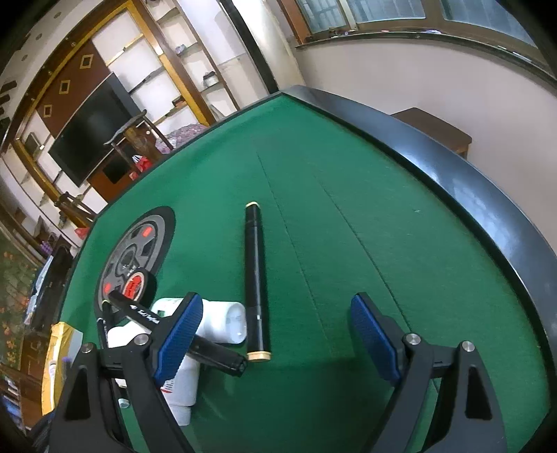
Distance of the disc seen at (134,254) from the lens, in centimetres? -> The depth is 28.2 centimetres.
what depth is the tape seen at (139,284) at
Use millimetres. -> Roughly 204 millimetres from the viewpoint.
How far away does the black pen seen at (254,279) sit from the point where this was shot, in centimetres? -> The black pen seen at (254,279) sits about 15.0 centimetres away.
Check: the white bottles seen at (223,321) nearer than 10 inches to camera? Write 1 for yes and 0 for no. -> 1
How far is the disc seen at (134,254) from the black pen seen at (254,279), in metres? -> 0.246 metres or so.
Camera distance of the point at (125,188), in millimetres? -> It's 620 millimetres away.
